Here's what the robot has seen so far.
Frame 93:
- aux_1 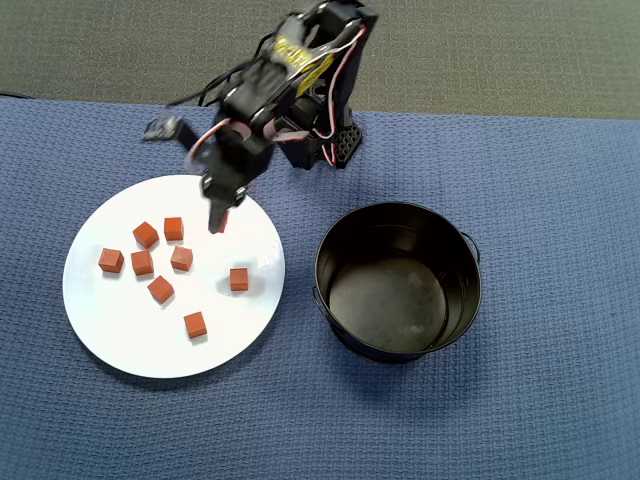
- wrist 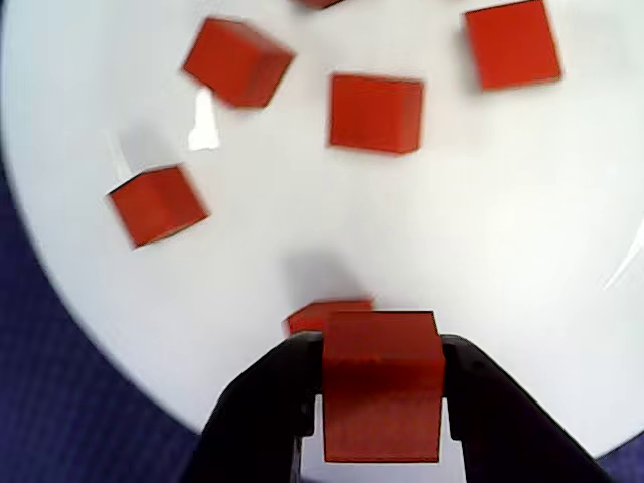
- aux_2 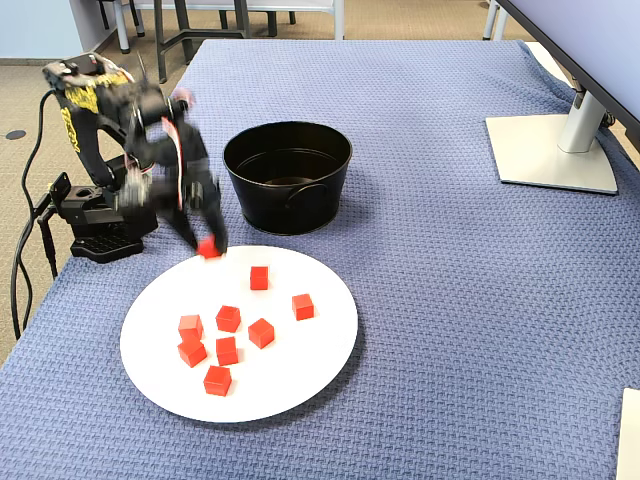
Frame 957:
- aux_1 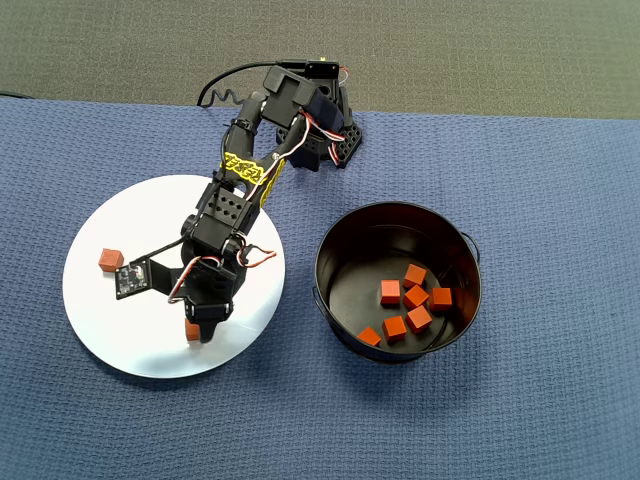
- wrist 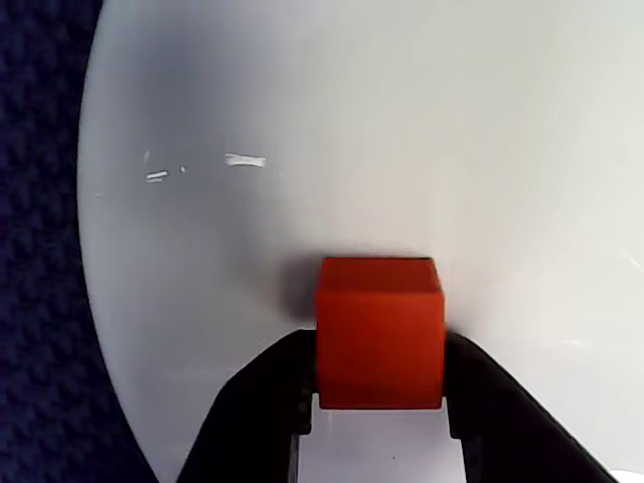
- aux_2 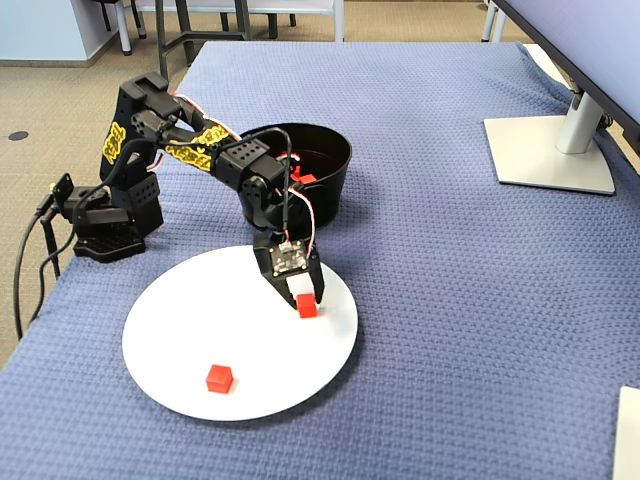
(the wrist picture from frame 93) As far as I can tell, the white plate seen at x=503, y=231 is 16cm from the camera.
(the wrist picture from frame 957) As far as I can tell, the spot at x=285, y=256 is 11cm from the camera.
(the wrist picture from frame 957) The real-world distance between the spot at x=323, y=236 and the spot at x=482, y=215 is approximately 3cm.
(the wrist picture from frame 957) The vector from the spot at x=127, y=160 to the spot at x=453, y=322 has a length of 7cm.
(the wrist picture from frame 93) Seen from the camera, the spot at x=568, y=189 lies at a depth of 15cm.
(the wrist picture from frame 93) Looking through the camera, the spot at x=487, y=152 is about 16cm away.
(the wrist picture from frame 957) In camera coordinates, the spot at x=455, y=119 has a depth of 9cm.
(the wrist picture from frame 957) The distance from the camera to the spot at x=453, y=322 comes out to 10cm.
